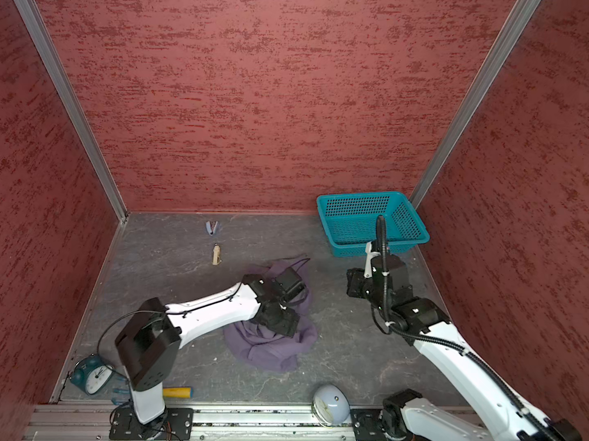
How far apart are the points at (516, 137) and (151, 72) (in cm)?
98.8
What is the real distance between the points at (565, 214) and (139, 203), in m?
1.30
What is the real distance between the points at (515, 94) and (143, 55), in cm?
98.0
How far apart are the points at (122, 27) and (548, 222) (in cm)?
113.1
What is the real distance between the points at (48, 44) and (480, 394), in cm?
119.7
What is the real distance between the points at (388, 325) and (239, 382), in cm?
46.3
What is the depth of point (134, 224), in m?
1.21
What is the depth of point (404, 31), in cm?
76.5
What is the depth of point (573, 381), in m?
0.62
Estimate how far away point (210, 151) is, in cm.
103.8
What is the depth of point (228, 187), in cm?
116.3
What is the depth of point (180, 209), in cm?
125.6
